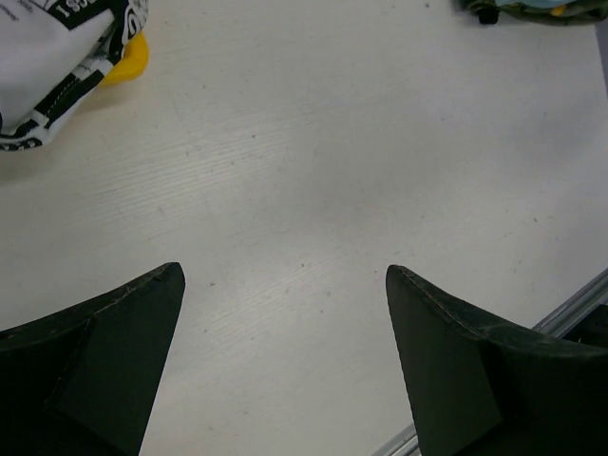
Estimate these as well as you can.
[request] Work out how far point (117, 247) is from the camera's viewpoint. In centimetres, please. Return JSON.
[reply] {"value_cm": 31}
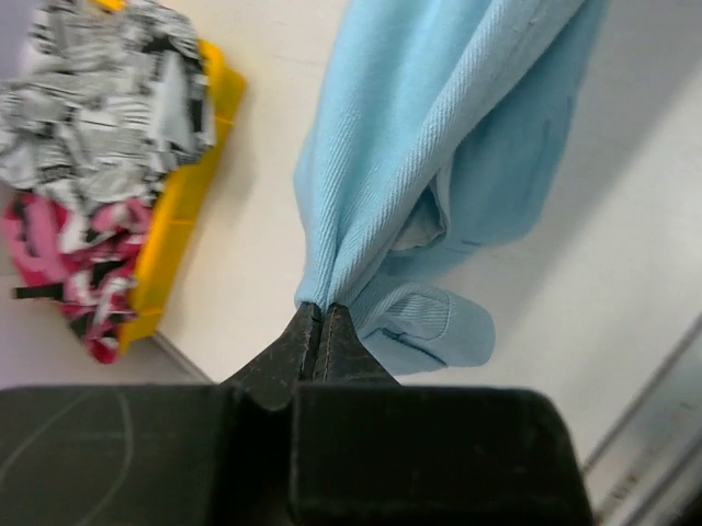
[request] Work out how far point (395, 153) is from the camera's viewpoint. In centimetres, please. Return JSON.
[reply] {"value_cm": 18}
